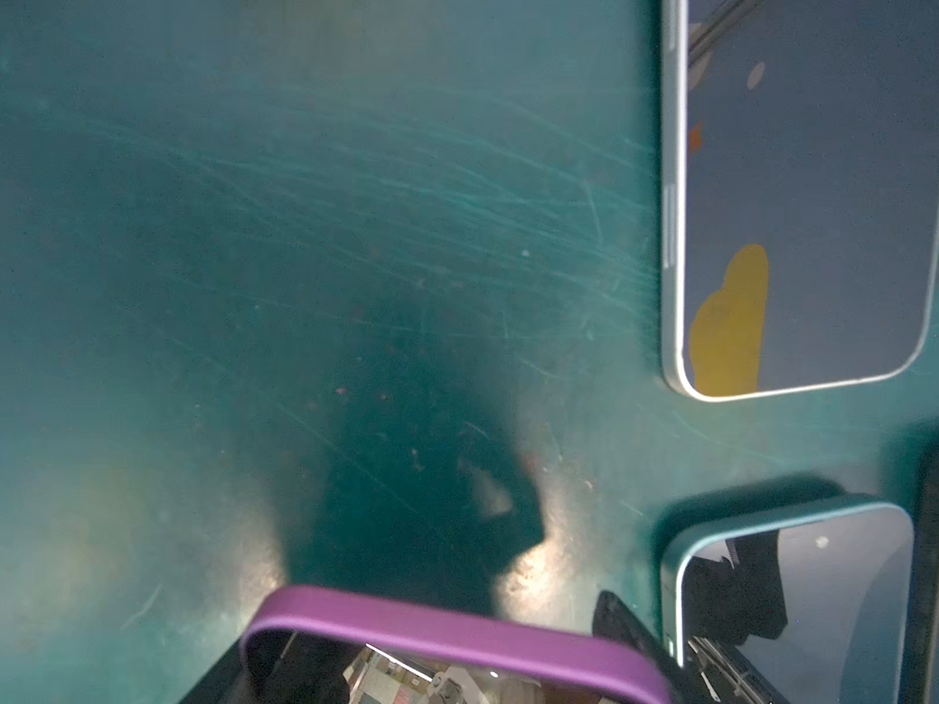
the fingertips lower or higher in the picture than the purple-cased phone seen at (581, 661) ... higher
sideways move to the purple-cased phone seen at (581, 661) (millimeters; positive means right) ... 24
